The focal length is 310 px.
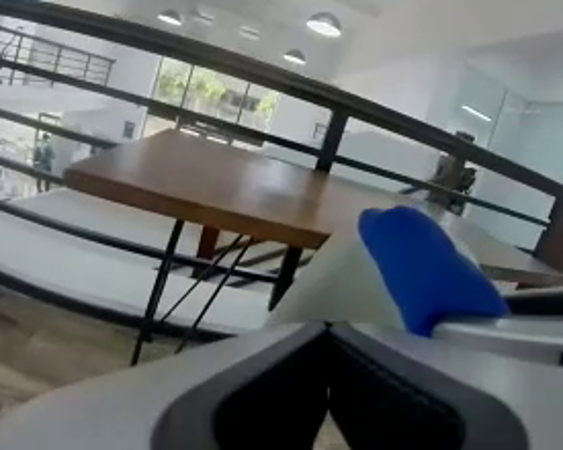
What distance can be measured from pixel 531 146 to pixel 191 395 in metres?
4.75

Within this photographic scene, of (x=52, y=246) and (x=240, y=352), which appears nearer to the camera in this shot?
(x=240, y=352)

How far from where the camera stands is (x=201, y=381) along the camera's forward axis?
0.241ft

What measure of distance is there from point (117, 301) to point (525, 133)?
4797mm

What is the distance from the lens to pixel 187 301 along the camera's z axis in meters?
1.18

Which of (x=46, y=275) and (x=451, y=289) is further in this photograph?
(x=46, y=275)

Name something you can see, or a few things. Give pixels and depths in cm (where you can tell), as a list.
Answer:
- brown wooden table [252, 189]
- blue cloth [428, 264]: 13.7 cm

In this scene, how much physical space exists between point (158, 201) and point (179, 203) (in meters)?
0.03

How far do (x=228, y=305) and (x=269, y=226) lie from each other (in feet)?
2.98

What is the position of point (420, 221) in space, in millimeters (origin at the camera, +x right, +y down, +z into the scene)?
(70, 0, 147)

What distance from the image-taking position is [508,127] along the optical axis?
352.6 cm

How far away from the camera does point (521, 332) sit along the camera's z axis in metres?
0.10

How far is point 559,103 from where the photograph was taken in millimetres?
2864

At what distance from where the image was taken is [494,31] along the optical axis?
6.726 ft

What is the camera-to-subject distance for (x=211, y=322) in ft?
3.70

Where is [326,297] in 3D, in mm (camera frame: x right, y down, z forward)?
(53, 89, 372)

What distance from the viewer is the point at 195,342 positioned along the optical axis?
3.634 feet
